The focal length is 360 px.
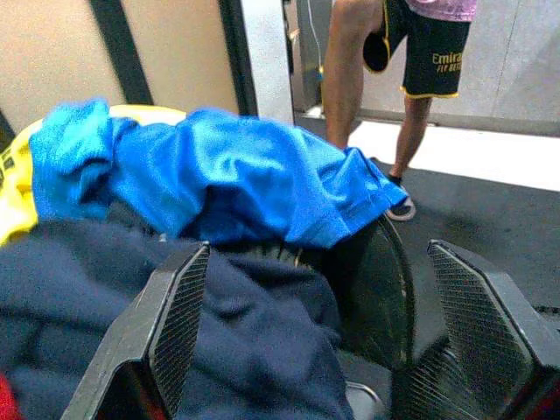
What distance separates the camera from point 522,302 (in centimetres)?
7.4

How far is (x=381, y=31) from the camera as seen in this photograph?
0.955 m

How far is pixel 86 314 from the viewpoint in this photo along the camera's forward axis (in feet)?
0.594

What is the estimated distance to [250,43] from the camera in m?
1.008

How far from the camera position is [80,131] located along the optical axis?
0.921 ft

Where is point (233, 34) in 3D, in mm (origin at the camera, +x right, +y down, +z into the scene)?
(-123, -469, 976)

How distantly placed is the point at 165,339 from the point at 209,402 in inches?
4.64

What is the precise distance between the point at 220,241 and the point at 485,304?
213mm

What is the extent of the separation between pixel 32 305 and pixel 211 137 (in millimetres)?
157

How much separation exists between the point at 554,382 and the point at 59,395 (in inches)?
7.85

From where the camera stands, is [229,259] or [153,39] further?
[153,39]

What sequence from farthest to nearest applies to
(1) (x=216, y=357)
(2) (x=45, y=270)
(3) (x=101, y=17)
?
(3) (x=101, y=17) > (2) (x=45, y=270) > (1) (x=216, y=357)

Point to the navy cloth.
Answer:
(128, 297)

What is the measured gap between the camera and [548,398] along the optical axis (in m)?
0.064

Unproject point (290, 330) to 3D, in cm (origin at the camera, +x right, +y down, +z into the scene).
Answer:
(0.7, 7.1, 20.0)

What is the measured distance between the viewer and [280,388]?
0.177m

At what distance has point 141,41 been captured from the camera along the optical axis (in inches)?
31.52

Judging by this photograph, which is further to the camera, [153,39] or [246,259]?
[153,39]
